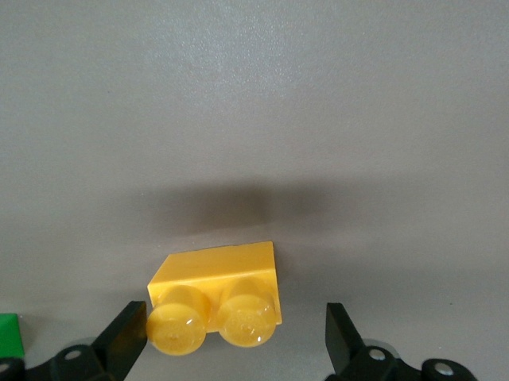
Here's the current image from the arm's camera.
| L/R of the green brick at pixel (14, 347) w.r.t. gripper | left |
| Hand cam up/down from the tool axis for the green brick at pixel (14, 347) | down |
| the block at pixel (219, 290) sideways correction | 0.7cm to the left |
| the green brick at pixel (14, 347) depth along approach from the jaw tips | 2.2cm |
